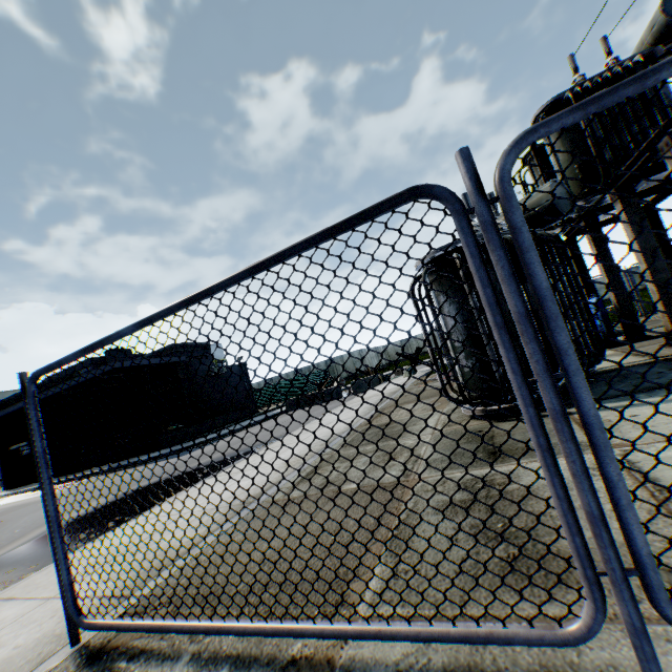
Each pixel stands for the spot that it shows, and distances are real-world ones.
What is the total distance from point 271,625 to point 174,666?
2.54 ft

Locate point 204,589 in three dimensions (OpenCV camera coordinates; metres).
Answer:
(-1.13, 2.18, 2.89)

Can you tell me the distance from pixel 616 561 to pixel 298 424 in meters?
13.7

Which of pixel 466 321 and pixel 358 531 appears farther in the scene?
pixel 466 321

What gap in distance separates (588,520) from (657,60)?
12041 mm

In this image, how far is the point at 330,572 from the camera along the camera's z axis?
2.58 metres

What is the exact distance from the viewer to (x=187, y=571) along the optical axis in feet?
10.9

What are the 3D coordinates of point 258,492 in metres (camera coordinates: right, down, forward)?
(-1.21, 2.46, 5.27)

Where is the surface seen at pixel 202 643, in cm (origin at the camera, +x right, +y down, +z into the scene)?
(-89, 203, 222)

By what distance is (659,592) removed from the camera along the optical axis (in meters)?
1.22

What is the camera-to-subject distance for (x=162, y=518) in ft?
18.0

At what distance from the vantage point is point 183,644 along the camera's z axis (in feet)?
7.45

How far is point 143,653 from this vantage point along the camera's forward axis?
2297 mm

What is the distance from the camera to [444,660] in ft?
5.23

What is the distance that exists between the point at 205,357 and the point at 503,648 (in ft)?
95.8

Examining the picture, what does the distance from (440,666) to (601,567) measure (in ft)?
2.88

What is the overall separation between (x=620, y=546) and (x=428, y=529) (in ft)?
4.11

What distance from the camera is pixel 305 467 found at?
19.6 feet

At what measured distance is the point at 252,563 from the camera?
309cm

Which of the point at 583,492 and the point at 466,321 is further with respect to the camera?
the point at 466,321

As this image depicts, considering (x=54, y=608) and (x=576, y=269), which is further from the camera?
(x=576, y=269)

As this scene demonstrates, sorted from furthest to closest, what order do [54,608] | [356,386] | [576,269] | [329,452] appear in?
[356,386]
[576,269]
[329,452]
[54,608]

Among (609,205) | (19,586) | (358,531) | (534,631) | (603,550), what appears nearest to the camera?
(603,550)
